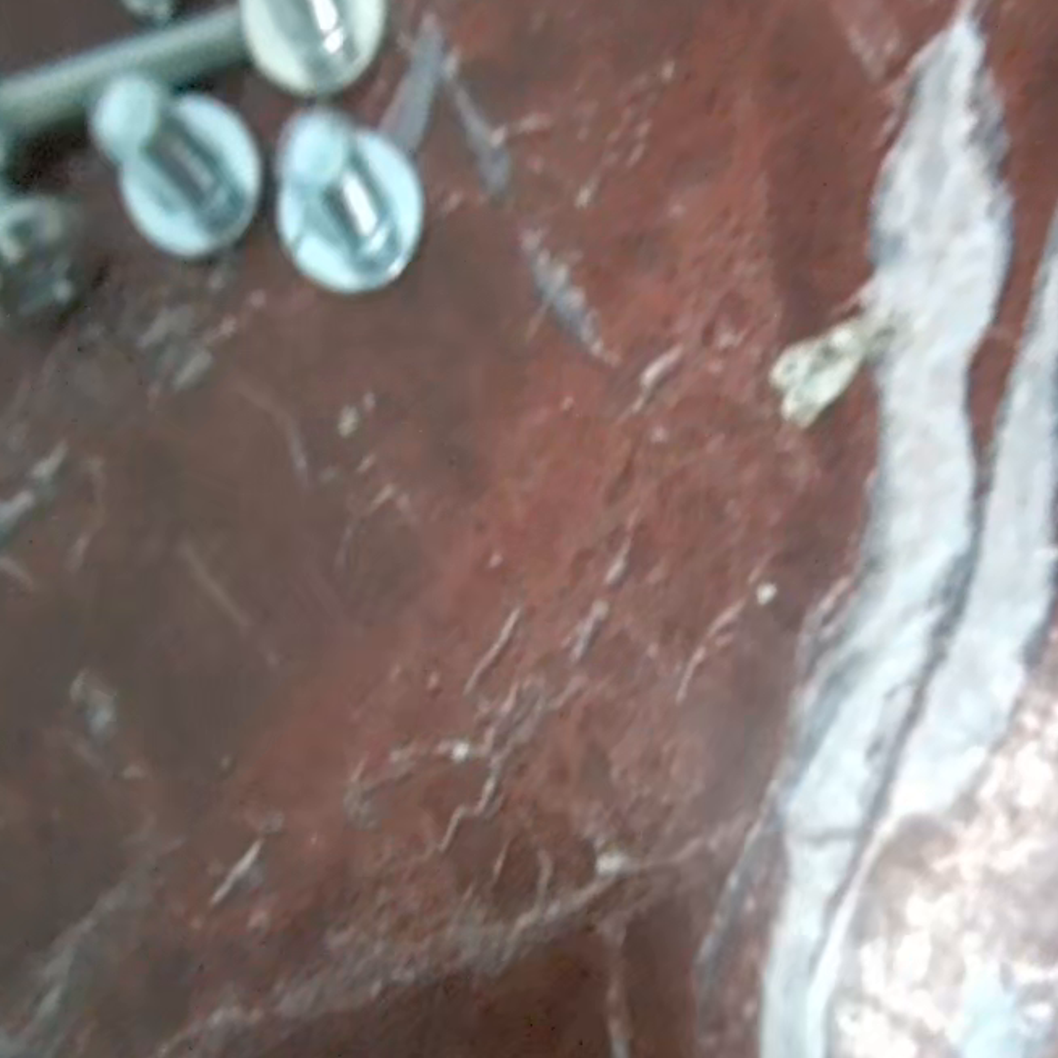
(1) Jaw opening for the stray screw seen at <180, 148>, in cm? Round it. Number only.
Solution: 1
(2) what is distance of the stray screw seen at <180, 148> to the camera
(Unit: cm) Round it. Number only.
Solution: 9
